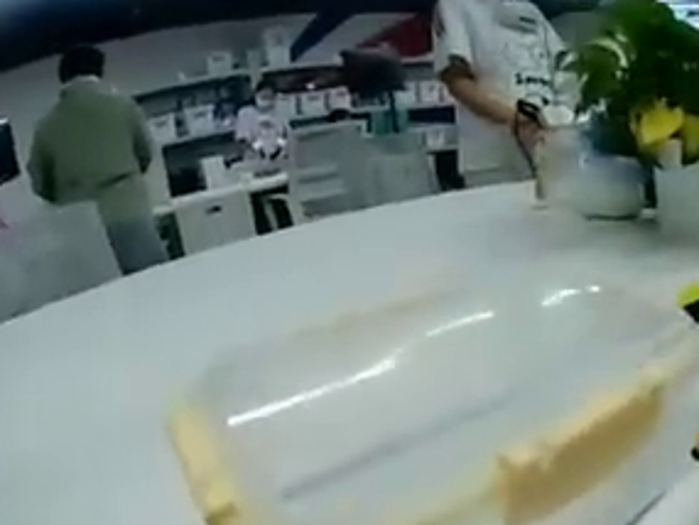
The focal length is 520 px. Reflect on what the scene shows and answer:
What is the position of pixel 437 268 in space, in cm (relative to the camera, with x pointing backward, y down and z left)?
(-53.5, 0.5, -9.1)

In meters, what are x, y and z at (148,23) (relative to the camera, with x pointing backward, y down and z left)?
(-4.810, -2.635, 2.110)

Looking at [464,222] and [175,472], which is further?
[464,222]

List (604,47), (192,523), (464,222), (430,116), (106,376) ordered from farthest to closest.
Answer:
(430,116) → (464,222) → (604,47) → (106,376) → (192,523)

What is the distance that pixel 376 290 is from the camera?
487 mm

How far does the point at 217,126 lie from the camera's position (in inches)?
211.99

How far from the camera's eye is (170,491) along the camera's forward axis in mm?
227

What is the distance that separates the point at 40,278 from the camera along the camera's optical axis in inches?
41.83

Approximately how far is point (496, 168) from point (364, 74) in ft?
9.86

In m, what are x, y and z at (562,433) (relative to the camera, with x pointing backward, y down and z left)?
(-0.113, 0.040, -0.052)

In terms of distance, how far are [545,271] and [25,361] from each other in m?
0.56

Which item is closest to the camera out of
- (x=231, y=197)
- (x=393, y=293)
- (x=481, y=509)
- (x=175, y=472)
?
(x=481, y=509)

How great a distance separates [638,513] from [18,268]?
1254mm

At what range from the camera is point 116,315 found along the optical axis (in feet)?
1.93

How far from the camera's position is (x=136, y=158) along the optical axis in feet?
6.82

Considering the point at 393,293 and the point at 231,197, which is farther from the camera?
the point at 231,197

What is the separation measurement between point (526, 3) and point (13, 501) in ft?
5.43

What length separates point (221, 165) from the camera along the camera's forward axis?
5266 mm

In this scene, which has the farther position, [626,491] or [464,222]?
[464,222]

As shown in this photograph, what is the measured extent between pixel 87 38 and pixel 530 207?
539.5cm

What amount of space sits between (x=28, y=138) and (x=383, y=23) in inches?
157.53

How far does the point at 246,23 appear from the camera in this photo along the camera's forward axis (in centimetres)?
543.9

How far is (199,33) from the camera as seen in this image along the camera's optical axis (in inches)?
205.40
